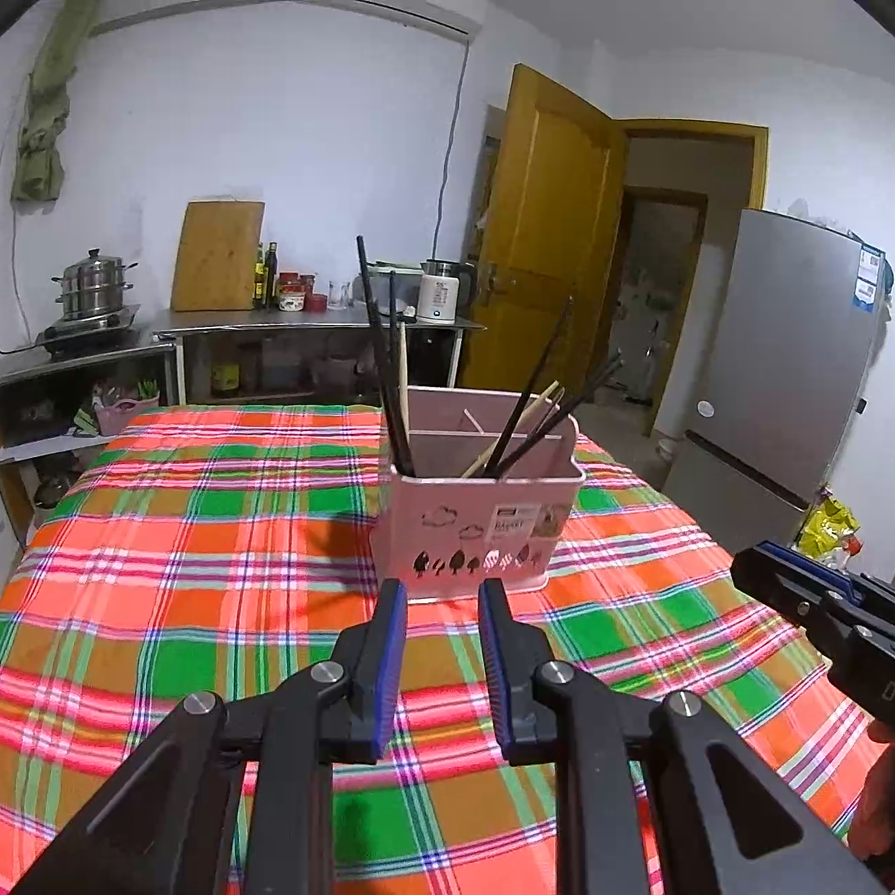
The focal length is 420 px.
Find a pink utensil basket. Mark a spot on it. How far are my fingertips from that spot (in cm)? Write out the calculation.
Where the fingertips would meet: pixel (445, 591), depth ≈ 13.1 cm
Pink utensil basket: pixel (445, 533), depth ≈ 29.9 cm
Forward = object depth − fingertip depth = 29.9 − 13.1 = 16.8 cm
Right of the fingertips ≈ -0.1 cm
Down from the fingertips ≈ 0.2 cm
Straight-line distance = √(forward² + right² + down²) = √(16.8² + (-0.1)² + 0.2²) = 16.8 cm
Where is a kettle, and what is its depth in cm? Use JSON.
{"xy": [437, 306], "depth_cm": 144.4}
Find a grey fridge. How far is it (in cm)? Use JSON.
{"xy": [778, 393], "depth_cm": 90.6}
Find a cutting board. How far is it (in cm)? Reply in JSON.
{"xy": [215, 262], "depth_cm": 126.2}
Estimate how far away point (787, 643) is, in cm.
29.9
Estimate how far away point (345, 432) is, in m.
0.585
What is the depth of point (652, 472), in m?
2.471
